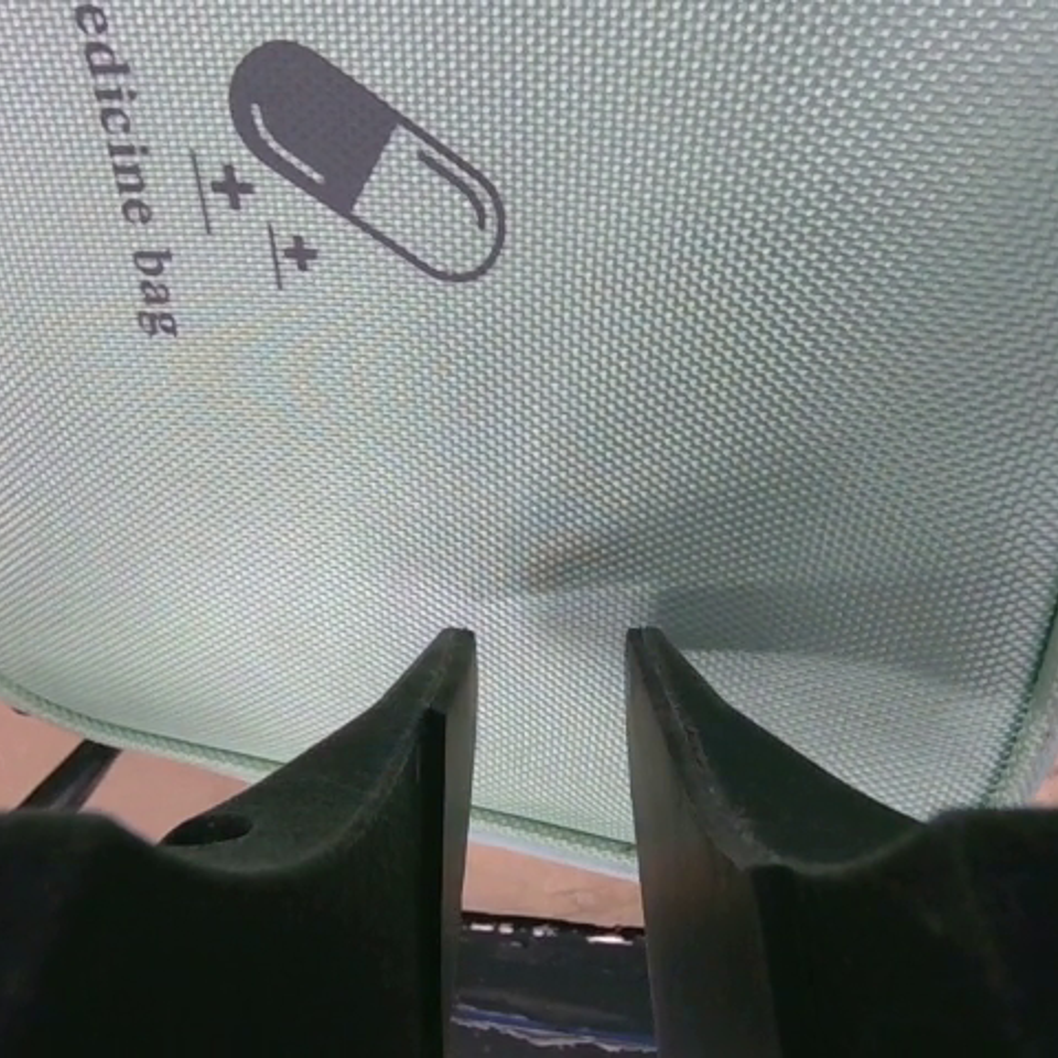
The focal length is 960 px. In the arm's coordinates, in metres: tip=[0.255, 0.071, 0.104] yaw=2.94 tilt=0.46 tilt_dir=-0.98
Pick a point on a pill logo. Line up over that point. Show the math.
Pill logo: pixel (318, 126)
Going straight down, the gripper lands at: (558, 627)
Offset right in the image ≈ -0.033 m
Offset up in the image ≈ 0.073 m
Image right, in the arm's axes = (cos(yaw), sin(yaw)) = (cos(2.94), sin(2.94)) = (-0.980, 0.200)
Image up, in the arm's axes = (-sin(yaw), cos(yaw)) = (-0.200, -0.980)
Move = offset right × image right + offset up × image up = -0.033 × (-0.980, 0.200) + 0.073 × (-0.200, -0.980) = (0.018, -0.078) m
Goal = tip + move = (0.255, 0.071) + (0.018, -0.078) = (0.273, -0.007) m
Length of the move = √(0.018² + (-0.078)²) = 0.080 m
Lined up before moving (within 0.02 m)? 0.080 ≥ 0.02, so no
